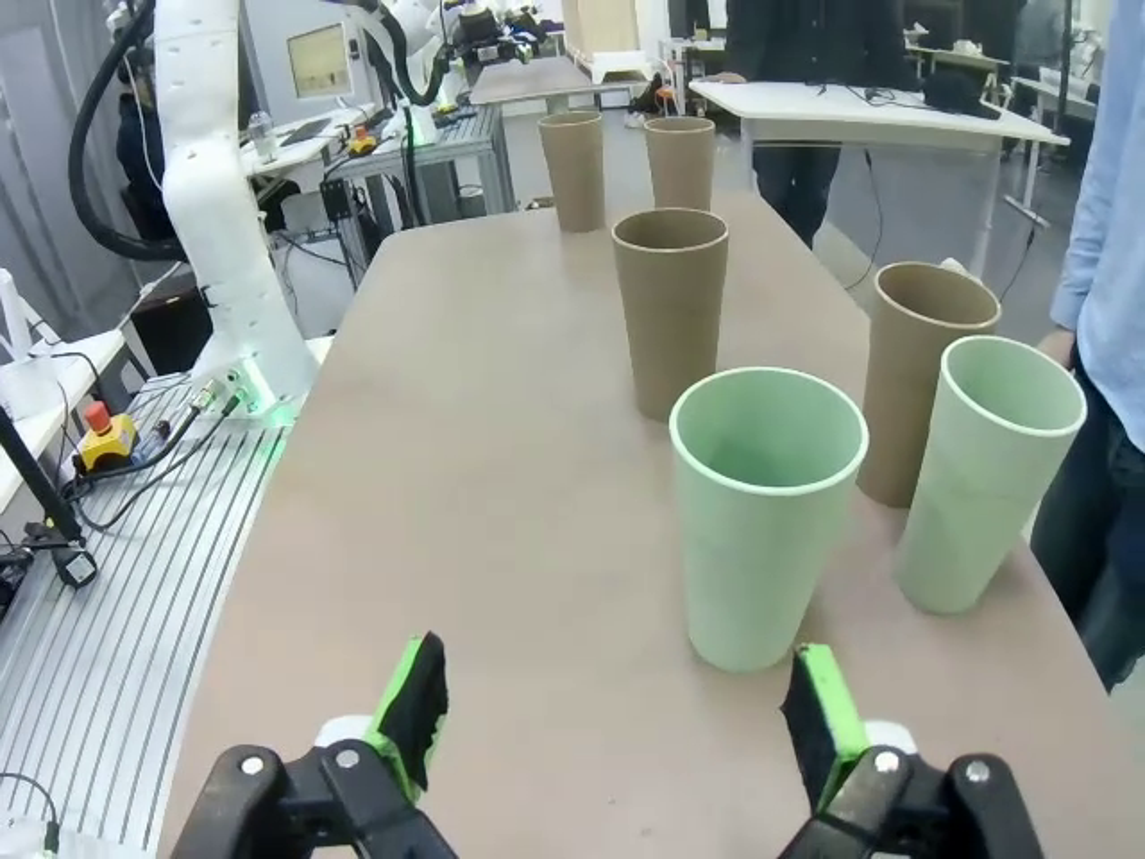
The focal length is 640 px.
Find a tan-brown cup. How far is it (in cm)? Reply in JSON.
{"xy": [666, 358], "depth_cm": 48.7}
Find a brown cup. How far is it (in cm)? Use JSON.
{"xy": [569, 135], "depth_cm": 77.4}
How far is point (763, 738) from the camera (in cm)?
31.9
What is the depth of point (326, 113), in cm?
288.7
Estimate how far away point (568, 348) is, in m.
0.641
